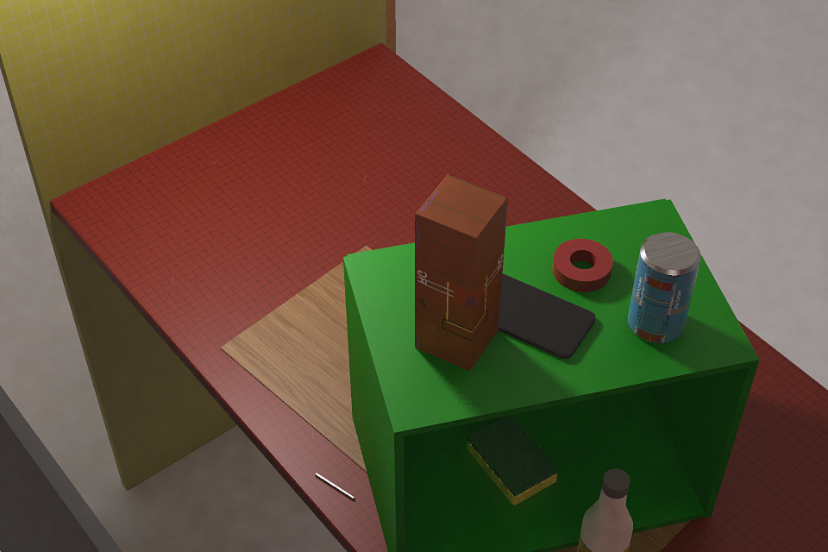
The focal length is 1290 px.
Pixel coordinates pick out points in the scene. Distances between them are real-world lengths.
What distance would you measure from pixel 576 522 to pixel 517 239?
387 millimetres

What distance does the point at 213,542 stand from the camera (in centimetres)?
264.3

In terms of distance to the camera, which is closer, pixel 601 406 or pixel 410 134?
pixel 601 406

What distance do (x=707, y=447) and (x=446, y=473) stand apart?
0.347 meters

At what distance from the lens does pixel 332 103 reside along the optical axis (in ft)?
7.513

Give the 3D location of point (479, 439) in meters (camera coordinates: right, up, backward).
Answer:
(0.089, -0.221, -1.739)

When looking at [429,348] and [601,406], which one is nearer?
[429,348]

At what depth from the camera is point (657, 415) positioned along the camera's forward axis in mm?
1802

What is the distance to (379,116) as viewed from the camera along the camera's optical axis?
2.264 m

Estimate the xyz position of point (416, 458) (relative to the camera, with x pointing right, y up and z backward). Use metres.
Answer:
(0.003, -0.248, -1.752)

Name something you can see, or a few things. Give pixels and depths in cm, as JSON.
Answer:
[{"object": "bottle", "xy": [608, 517], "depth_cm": 149.5}]

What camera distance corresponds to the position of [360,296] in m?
1.530

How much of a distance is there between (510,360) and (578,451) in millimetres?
349

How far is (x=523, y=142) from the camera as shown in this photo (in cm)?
349.2

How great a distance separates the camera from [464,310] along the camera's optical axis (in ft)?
4.541

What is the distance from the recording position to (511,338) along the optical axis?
1.486 meters

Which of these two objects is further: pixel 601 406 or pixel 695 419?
pixel 601 406

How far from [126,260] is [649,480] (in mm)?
877
